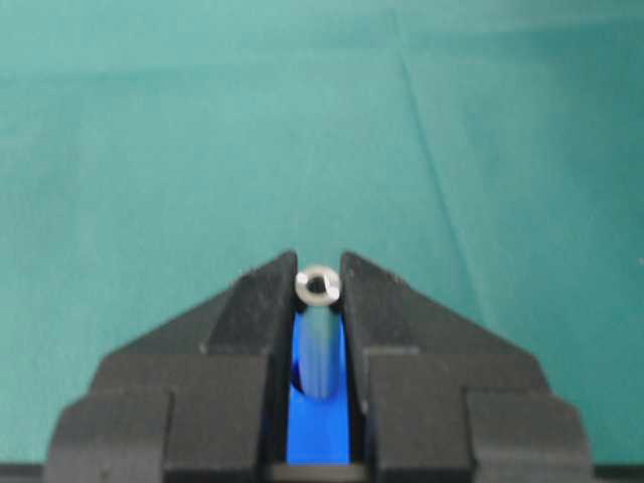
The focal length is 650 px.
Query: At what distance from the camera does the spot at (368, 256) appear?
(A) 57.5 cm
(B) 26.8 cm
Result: B
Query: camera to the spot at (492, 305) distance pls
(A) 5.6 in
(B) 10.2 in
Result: B
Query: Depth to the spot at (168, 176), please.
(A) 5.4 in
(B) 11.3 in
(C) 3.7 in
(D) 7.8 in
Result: B
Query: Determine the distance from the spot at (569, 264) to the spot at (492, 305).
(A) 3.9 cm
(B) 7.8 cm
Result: A
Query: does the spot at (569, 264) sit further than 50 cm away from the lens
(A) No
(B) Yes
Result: A
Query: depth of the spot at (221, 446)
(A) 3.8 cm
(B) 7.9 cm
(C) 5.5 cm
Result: B
